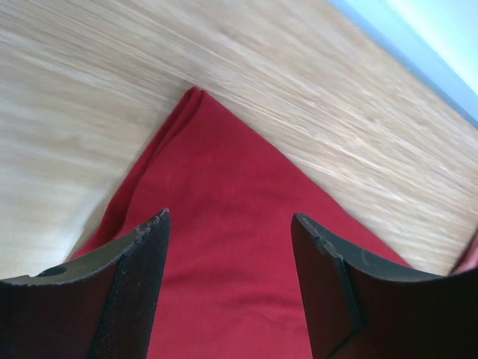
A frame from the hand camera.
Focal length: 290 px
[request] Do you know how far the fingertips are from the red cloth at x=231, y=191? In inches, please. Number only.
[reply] 2.5
